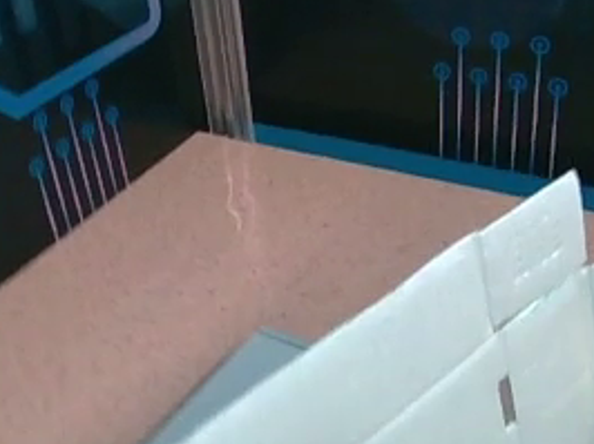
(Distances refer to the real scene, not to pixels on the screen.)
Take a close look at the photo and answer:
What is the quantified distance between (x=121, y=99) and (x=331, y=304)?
12.58 inches

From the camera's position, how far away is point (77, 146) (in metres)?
0.83

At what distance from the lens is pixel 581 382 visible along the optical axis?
1.048 ft

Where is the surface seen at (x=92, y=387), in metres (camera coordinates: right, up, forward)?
(-0.159, -0.128, 0.666)

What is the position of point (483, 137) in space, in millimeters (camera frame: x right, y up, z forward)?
(182, 85, 892)

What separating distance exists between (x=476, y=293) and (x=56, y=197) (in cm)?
62.4

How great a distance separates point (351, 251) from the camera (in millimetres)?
790

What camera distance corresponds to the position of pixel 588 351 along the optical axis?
0.32m

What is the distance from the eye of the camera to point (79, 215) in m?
0.86

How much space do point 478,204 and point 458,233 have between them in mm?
50

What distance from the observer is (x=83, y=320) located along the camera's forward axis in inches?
28.87

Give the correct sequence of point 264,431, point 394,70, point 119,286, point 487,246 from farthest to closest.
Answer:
point 394,70 → point 119,286 → point 487,246 → point 264,431

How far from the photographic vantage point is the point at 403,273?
0.76 m

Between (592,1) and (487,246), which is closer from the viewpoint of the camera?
(487,246)

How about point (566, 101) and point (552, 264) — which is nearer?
point (552, 264)

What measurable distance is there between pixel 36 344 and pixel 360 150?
420 mm

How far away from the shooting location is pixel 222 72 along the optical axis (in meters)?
0.98

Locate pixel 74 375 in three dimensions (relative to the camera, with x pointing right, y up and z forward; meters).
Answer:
(-0.176, -0.121, 0.676)

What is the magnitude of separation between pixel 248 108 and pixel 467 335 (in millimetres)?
768

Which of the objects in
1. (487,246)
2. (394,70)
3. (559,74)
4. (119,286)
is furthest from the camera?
(394,70)

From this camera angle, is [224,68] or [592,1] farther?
[224,68]

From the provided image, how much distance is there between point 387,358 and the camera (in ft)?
0.82

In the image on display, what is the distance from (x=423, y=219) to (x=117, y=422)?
0.34 metres
